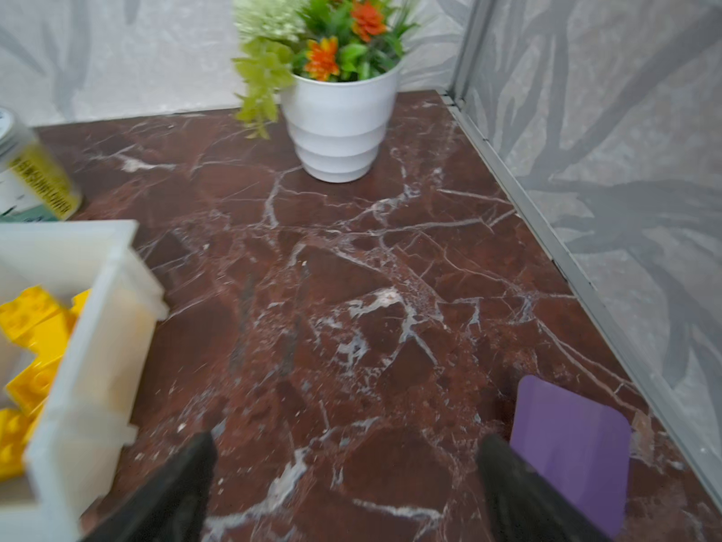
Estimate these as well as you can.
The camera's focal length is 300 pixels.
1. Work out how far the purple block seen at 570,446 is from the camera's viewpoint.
That's 21.4 cm.
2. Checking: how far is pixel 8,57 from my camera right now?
I'd say 35.9 cm.
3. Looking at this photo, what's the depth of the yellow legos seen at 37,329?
It's about 20.0 cm away.
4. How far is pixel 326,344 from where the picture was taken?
Approximately 25.7 cm.
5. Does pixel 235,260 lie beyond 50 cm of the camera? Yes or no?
no
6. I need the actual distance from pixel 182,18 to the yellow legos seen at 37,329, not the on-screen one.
About 39.1 cm apart.
